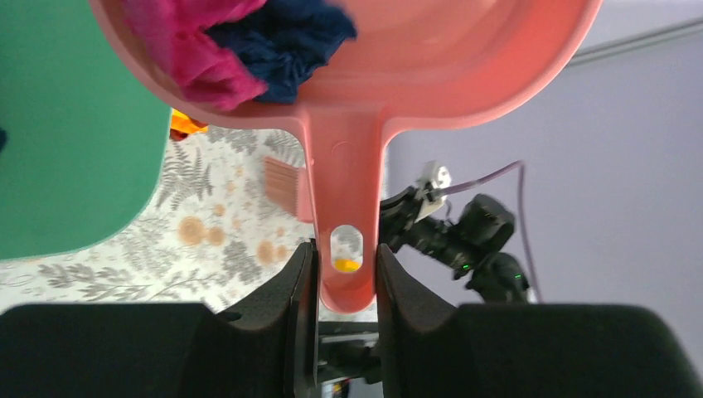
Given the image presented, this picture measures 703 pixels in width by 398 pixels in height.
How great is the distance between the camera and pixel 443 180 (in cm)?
48.3

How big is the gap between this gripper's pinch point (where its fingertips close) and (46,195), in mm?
159

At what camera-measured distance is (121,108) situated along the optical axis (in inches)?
7.70

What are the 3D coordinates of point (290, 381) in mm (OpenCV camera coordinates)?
(-13, 37, 74)

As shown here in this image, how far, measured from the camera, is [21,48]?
0.215m

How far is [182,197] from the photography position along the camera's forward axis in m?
0.478

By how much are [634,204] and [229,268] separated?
0.903m

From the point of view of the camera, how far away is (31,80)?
210mm

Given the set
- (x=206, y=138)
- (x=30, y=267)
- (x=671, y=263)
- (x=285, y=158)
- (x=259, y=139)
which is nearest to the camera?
(x=30, y=267)

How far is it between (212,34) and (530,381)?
0.111m

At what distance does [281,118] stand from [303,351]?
68mm

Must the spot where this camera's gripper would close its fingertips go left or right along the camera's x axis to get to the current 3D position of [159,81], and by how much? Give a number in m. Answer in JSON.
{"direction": "left", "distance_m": 0.056}

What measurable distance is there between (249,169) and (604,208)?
2.718 ft

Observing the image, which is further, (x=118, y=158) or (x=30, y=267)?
(x=30, y=267)

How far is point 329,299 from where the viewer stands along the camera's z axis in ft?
0.472

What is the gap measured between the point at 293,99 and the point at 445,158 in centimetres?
102.8

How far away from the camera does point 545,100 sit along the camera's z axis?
98.6 cm

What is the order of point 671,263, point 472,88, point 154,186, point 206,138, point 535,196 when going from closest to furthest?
point 472,88
point 154,186
point 206,138
point 671,263
point 535,196

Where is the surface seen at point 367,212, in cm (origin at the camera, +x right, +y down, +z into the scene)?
(0.5, 0.4, 12.8)

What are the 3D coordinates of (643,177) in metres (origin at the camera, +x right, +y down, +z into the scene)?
(0.687, -0.059, 0.833)

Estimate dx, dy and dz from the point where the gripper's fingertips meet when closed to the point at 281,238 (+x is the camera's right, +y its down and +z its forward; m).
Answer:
(-0.127, 0.045, 0.493)

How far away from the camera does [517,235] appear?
36.94 inches

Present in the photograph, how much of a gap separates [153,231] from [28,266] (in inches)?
4.90

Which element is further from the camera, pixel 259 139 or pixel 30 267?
pixel 259 139

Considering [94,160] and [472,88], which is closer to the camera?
[472,88]

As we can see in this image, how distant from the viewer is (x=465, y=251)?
0.517 metres

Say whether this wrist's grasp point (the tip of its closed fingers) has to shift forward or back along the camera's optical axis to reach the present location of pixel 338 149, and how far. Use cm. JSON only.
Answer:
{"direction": "back", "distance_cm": 3.1}
